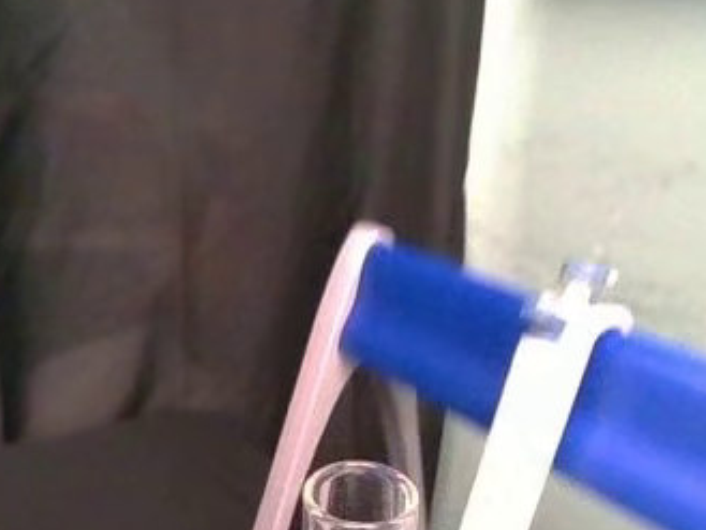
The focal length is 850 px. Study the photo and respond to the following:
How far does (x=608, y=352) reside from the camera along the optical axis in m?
0.368

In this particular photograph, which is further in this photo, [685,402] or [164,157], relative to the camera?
[164,157]

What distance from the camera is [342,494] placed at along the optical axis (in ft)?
0.455

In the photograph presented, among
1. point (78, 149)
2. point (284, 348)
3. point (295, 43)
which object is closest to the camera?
point (78, 149)

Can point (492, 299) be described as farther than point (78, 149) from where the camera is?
No

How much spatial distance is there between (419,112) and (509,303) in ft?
1.440

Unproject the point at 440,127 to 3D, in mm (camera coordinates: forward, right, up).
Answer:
(832, 82, 130)

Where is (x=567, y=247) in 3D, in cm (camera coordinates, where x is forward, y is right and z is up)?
(86.4, 21.1, 1.5)

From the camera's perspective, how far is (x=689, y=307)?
0.770m

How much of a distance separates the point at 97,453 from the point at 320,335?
0.346 meters

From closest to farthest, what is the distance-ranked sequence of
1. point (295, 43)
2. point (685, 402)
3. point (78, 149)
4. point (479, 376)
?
point (685, 402), point (479, 376), point (78, 149), point (295, 43)

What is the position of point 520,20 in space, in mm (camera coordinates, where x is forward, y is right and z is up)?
(875, 163, 241)

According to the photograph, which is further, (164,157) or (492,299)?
(164,157)

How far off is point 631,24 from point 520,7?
4.96 inches

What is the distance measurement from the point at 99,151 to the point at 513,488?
523 millimetres

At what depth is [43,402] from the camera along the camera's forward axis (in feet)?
2.554

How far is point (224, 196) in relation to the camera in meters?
0.811

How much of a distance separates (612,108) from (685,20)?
0.095 metres

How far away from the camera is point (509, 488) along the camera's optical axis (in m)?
0.363

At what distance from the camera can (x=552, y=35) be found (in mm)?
850

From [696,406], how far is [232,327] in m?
0.574

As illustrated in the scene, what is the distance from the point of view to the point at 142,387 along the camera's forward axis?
0.833m

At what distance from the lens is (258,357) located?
34.11 inches
